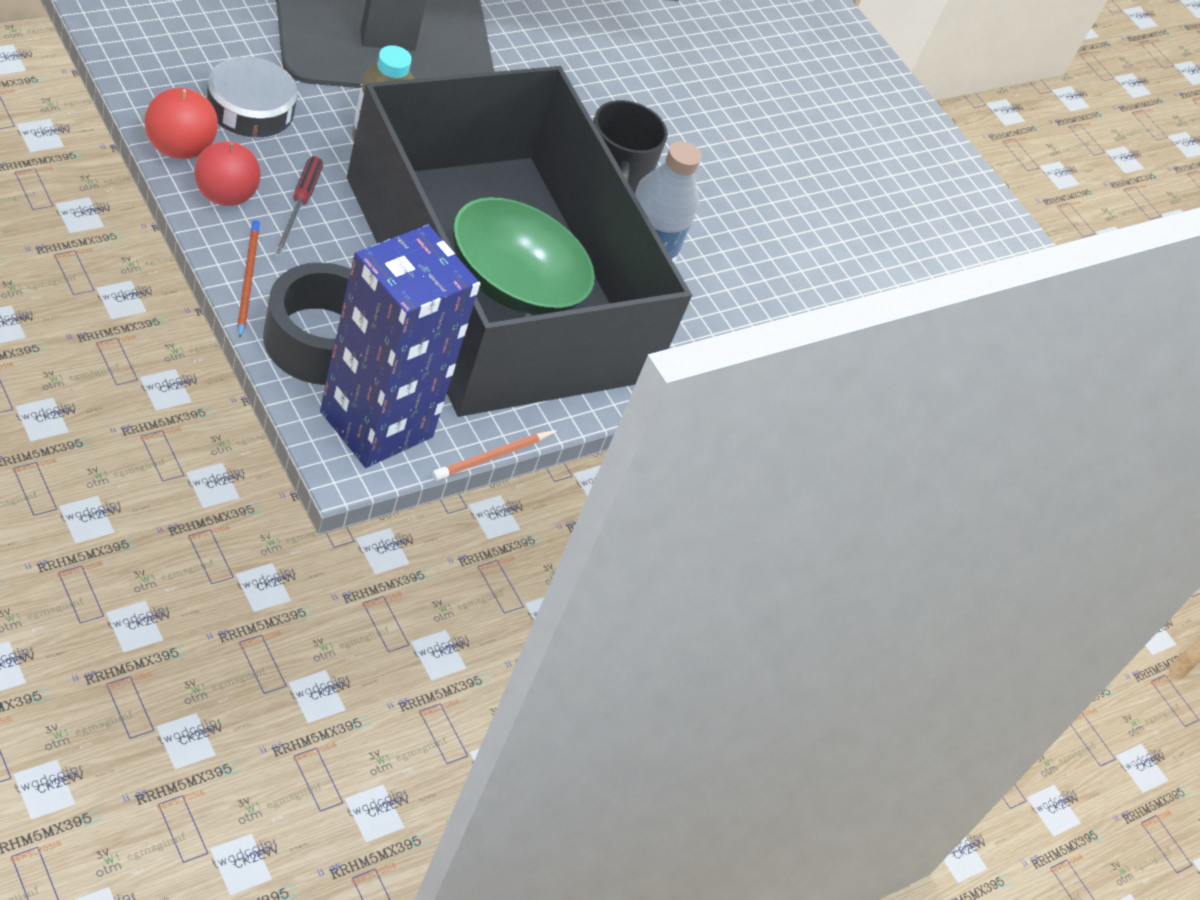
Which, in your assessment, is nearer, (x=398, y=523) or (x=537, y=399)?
(x=537, y=399)

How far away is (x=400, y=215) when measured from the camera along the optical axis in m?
1.604

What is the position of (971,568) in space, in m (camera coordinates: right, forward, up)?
(0.303, 1.448, -0.097)

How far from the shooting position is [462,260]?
160.0 centimetres

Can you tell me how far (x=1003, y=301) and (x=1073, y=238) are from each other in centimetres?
242.5

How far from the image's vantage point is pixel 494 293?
1.593 meters

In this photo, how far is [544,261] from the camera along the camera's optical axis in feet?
5.557

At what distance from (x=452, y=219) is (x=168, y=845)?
93.8 centimetres

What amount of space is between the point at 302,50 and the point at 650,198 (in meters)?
0.428

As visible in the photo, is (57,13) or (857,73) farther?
(857,73)

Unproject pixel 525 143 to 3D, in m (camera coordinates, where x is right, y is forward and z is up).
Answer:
(-0.074, 1.772, 0.306)

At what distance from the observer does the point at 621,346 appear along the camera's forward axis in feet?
5.196

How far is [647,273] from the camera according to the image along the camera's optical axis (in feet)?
5.314

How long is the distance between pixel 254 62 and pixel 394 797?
1.012 metres

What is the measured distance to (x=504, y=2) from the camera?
1941 millimetres

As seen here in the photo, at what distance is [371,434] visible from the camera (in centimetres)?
147.3

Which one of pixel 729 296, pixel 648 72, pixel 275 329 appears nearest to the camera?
pixel 275 329
